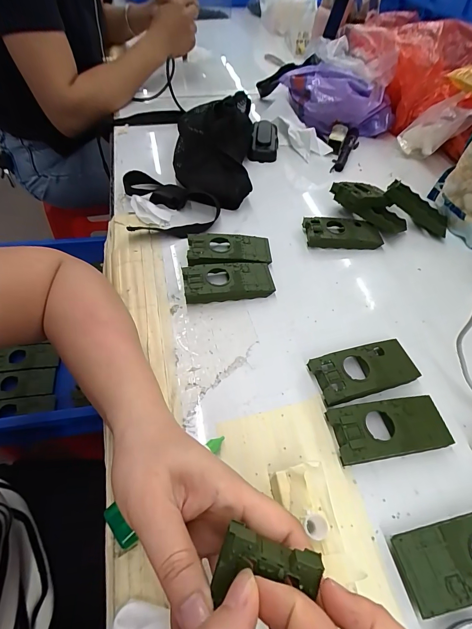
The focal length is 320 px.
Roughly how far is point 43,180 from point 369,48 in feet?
2.58

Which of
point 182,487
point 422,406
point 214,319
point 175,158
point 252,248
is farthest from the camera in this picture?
point 175,158

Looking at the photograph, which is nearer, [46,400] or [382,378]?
[382,378]

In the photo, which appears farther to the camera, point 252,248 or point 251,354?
point 252,248

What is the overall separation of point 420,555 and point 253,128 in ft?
2.04

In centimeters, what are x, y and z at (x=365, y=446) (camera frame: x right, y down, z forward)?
(10.8, 11.0, 26.5)

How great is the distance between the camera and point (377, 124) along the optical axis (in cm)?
61.8

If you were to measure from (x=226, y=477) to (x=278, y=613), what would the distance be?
6.1 cm

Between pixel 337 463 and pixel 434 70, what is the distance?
683mm

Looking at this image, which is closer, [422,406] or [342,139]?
[422,406]

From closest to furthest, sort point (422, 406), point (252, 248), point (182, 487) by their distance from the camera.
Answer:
point (182, 487)
point (422, 406)
point (252, 248)

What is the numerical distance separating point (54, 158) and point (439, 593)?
0.99 metres

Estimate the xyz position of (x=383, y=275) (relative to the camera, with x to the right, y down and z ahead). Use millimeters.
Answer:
(191, -51, 412)

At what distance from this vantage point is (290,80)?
0.62 metres

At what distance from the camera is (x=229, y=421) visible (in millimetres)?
291

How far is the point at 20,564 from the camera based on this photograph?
31.8 centimetres

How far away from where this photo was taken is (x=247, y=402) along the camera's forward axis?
0.997ft

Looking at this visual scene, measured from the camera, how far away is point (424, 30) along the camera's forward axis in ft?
1.85

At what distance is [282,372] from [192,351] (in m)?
0.10

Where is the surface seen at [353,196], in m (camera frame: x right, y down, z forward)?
(0.157, -0.158, 0.426)

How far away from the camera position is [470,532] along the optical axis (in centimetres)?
23.7

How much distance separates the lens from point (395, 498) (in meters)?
0.26

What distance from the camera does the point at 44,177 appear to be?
80.4 centimetres
